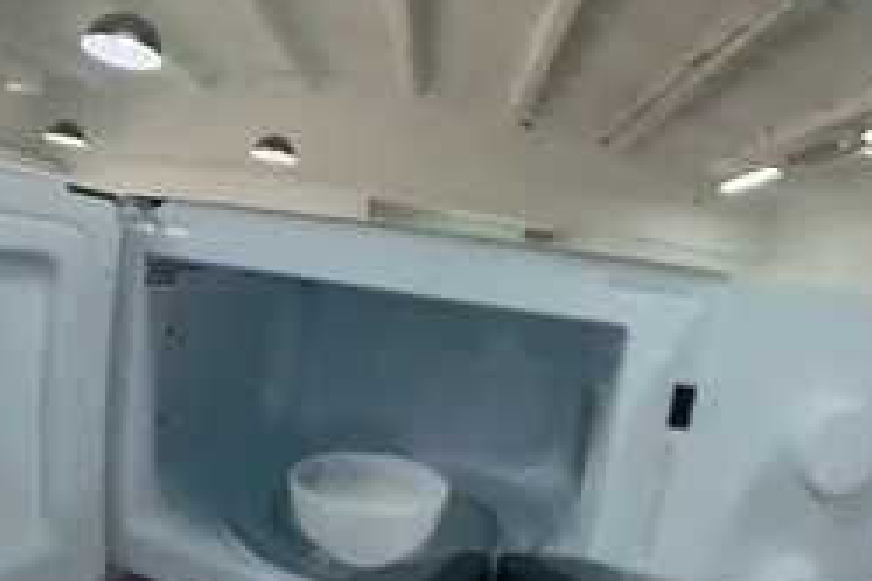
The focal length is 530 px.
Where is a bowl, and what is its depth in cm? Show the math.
Pixel: (365, 509)
Opposite edges: (292, 509), (443, 509)
Span in the image = 443 - 292 = 151 px
Actual span ≈ 9.1 cm
Depth = focal length * actual span / span in the image = 530 * 9.1 / 151 = 31.9 cm
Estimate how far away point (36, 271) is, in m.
0.229
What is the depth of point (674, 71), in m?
4.778
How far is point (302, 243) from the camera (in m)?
0.279
